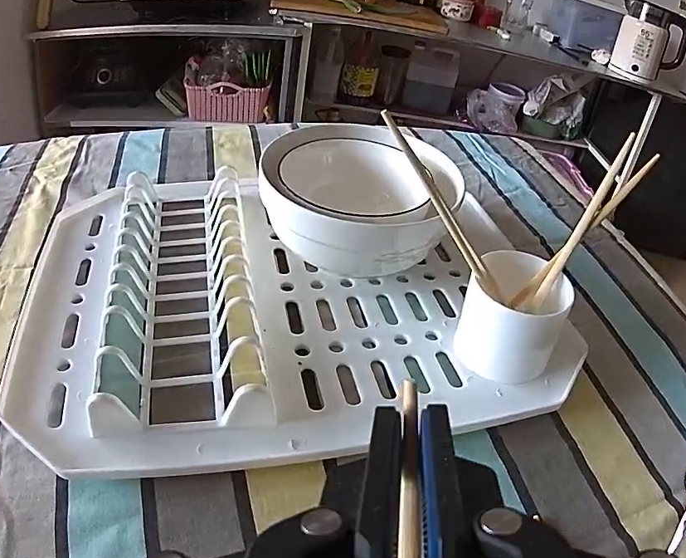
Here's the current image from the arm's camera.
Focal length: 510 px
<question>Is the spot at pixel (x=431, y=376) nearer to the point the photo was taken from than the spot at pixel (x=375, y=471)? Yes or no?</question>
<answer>no</answer>
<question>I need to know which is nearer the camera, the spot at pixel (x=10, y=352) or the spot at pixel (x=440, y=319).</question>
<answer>spot at pixel (x=10, y=352)</answer>
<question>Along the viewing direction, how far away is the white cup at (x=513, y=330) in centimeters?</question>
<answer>28.7</answer>
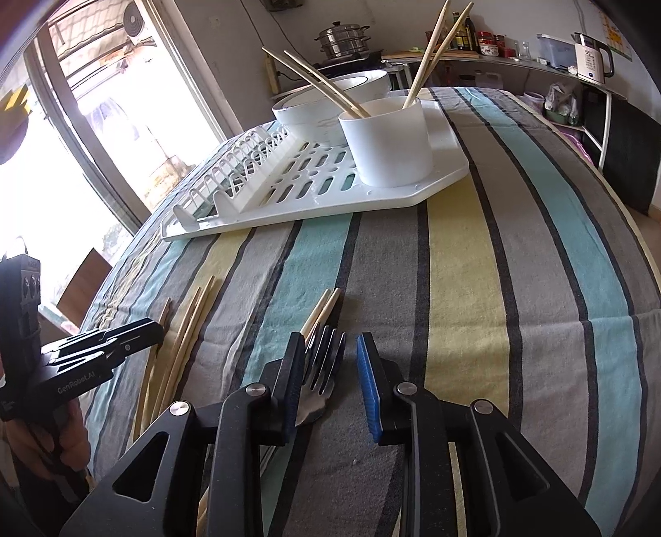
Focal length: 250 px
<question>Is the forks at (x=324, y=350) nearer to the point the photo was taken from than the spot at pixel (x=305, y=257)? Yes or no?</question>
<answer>yes</answer>
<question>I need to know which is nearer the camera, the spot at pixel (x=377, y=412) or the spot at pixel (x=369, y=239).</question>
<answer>spot at pixel (x=377, y=412)</answer>
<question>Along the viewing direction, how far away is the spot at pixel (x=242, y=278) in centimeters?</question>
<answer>19.6</answer>
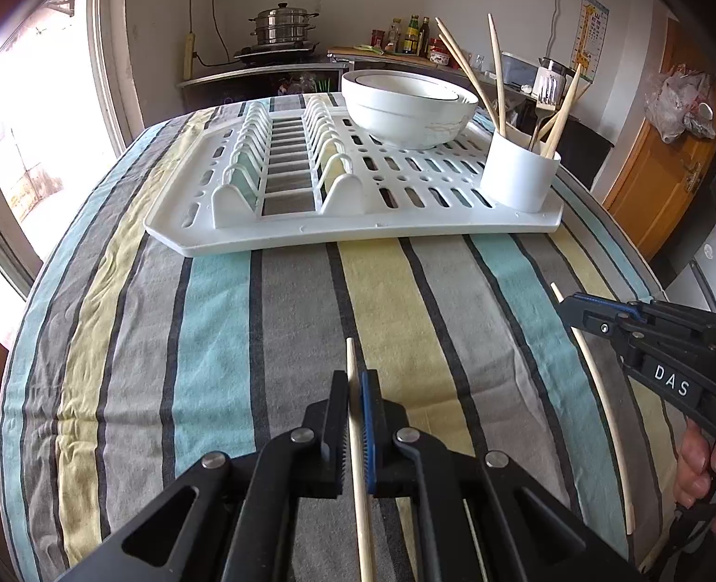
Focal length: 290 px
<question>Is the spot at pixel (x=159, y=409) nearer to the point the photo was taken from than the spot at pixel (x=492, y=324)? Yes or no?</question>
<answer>yes</answer>
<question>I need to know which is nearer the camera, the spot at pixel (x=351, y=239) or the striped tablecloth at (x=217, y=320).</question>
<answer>striped tablecloth at (x=217, y=320)</answer>
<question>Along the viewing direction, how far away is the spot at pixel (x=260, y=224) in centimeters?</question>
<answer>18.6</answer>
